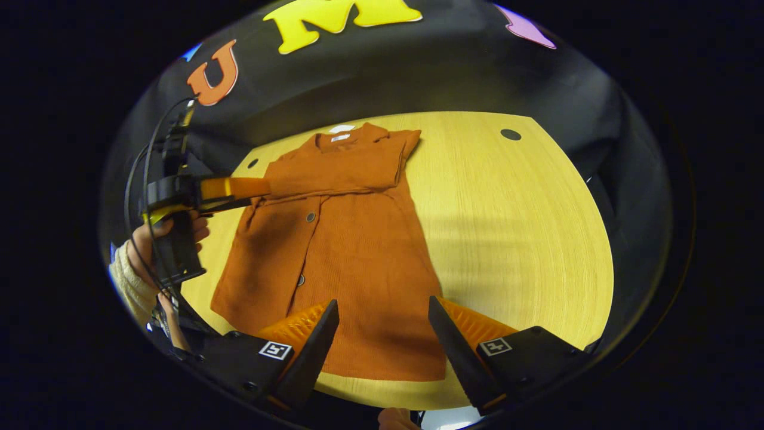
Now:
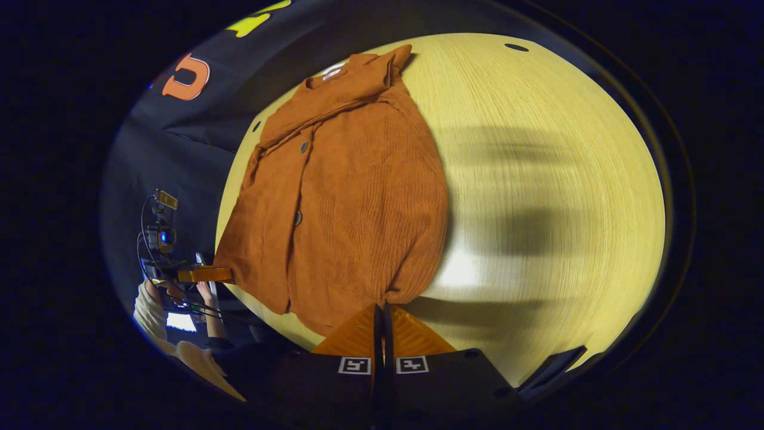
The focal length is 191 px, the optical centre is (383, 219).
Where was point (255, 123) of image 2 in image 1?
[251, 158]
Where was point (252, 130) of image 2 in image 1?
[247, 165]
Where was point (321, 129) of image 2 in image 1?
[328, 203]
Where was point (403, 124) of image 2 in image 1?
[403, 223]
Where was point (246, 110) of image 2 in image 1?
[246, 140]
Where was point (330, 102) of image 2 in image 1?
[341, 179]
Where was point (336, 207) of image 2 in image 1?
[342, 281]
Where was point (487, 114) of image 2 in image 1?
[466, 224]
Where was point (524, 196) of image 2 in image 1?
[480, 287]
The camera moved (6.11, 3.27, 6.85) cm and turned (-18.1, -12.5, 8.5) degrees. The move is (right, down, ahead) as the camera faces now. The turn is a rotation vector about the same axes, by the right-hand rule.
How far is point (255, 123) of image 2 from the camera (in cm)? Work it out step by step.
In image 1: (251, 158)
Lens distortion: too large to triangulate
Depth: about 56.1 cm
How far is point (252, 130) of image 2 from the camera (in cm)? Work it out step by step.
In image 1: (247, 165)
Lens distortion: too large to triangulate
Depth: about 54.9 cm
